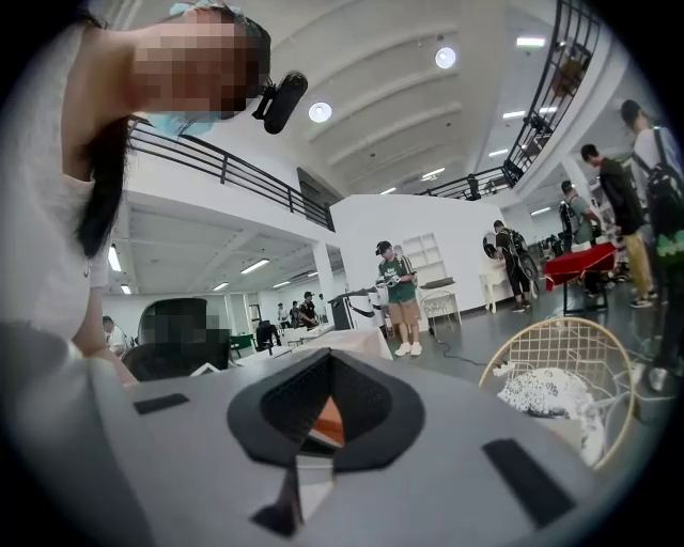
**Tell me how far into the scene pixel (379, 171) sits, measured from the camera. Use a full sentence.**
Pixel (379, 171) appears at a camera distance of 5.806m.

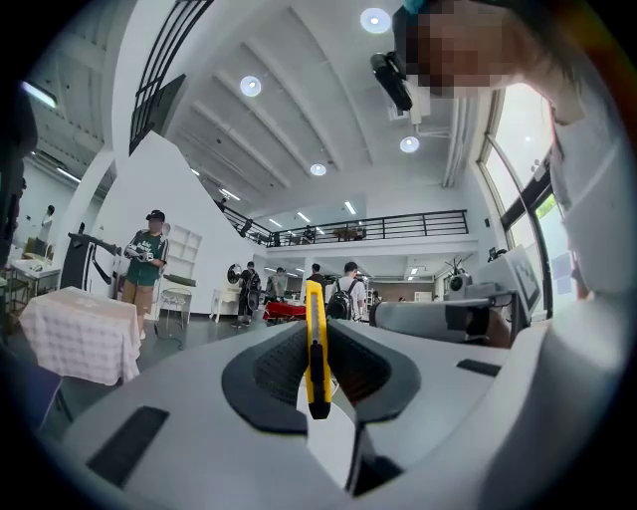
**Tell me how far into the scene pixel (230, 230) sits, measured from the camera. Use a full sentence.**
Pixel (230, 230) appears at a camera distance of 3.629m.

